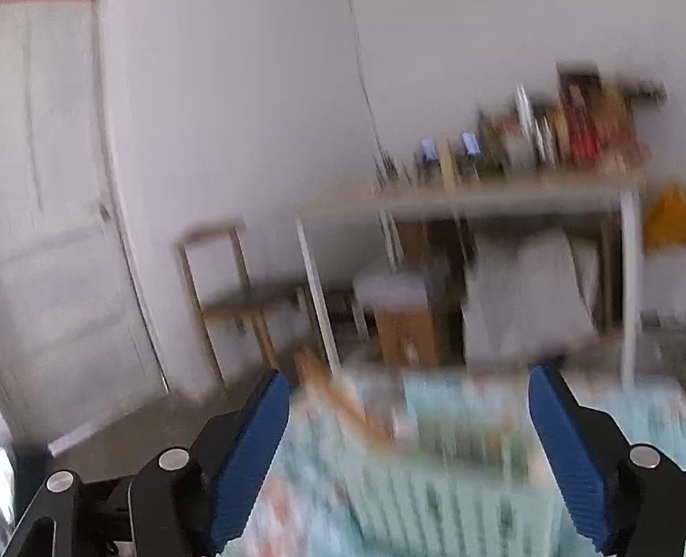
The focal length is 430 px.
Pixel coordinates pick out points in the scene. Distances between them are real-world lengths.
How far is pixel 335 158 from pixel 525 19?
1.378 m

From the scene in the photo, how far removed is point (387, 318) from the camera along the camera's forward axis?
5.246 feet

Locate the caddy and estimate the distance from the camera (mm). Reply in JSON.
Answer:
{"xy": [458, 503], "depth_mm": 275}

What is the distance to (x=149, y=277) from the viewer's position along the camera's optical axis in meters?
1.721

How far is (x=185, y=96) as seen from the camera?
5.807ft

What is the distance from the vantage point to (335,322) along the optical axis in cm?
222.8

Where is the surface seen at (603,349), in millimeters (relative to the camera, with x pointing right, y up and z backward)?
(827, -237, -1180)

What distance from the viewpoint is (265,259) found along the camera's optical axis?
6.934 feet

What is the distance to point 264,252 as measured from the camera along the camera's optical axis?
2116 mm

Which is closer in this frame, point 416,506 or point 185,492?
point 185,492

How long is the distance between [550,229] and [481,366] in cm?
80.9

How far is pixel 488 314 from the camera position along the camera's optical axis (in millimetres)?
1539

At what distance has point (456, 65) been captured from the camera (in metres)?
2.210

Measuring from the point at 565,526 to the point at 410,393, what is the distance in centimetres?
29.6

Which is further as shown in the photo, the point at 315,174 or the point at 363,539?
the point at 315,174

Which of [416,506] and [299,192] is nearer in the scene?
[416,506]

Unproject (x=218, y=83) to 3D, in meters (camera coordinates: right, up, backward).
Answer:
(-0.635, 0.938, -1.889)

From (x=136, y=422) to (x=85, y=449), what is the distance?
0.908 feet
